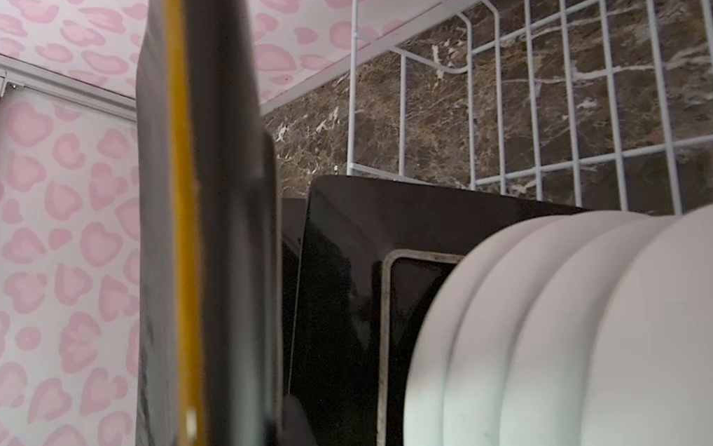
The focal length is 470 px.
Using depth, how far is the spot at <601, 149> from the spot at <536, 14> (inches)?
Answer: My estimate is 5.0in.
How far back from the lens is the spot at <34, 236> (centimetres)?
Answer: Depth: 65.7cm.
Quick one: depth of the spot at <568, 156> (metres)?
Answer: The spot at <568, 156> sits about 0.398m away.
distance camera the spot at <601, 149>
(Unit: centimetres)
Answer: About 38.3cm from the camera.
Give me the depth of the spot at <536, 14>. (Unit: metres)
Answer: The depth is 0.432m.
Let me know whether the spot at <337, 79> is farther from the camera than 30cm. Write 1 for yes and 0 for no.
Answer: 1
